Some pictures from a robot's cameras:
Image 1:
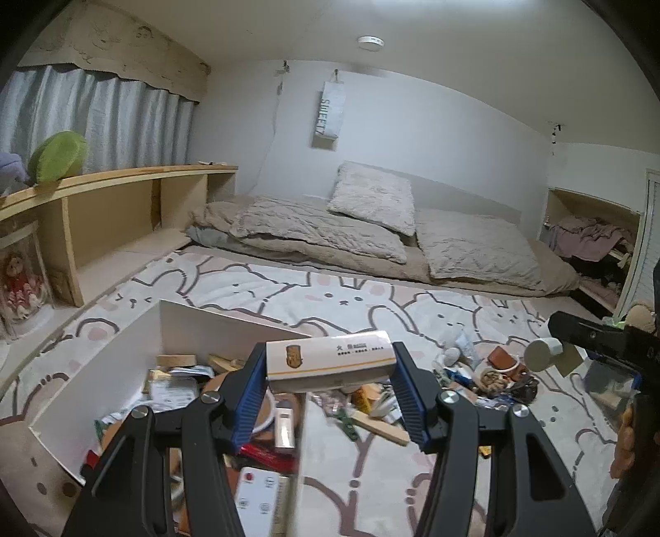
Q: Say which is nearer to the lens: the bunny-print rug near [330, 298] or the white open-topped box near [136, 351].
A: the white open-topped box
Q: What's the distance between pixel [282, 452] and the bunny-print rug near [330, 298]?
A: roughly 20.0 inches
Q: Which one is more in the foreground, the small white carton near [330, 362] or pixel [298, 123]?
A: the small white carton near [330, 362]
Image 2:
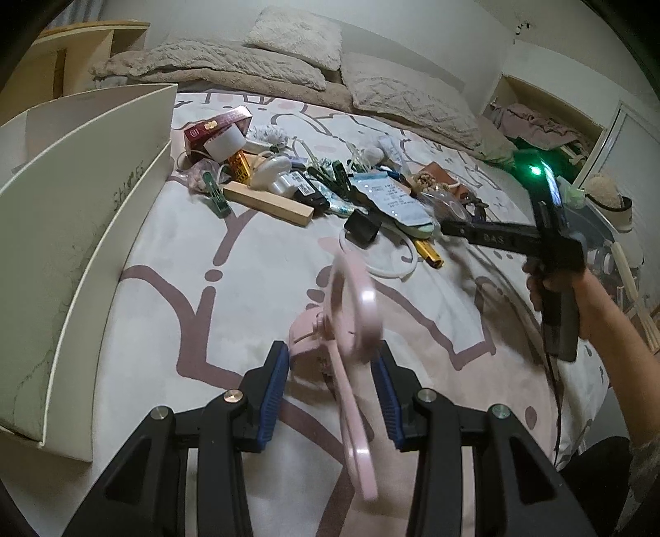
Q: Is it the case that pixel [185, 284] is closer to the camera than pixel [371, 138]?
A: yes
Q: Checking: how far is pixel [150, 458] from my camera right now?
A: roughly 1.7 inches
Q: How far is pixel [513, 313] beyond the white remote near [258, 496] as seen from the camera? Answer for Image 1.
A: roughly 23.2 inches
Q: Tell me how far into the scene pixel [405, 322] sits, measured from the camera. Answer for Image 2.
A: roughly 7.5 inches
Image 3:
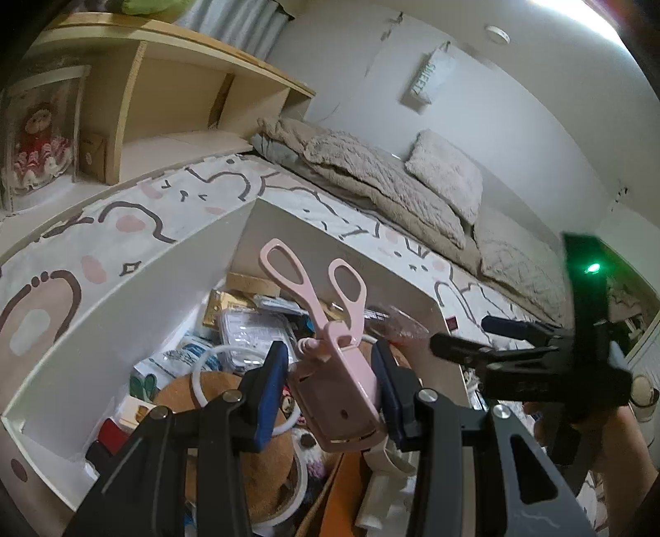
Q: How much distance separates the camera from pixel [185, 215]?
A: roughly 14.2 inches
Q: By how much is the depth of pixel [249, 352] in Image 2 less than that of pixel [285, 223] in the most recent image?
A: 5.6 inches
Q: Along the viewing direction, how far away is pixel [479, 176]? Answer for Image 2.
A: roughly 26.8 inches
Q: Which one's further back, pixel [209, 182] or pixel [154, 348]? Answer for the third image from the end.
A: pixel [209, 182]
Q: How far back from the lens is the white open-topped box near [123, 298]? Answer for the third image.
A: roughly 4.2 inches
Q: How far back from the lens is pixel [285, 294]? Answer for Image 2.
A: roughly 7.1 inches
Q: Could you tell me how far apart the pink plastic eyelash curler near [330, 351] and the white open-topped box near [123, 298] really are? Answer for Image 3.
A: roughly 4.5 inches
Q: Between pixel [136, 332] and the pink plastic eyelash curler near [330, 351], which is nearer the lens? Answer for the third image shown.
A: the pink plastic eyelash curler near [330, 351]
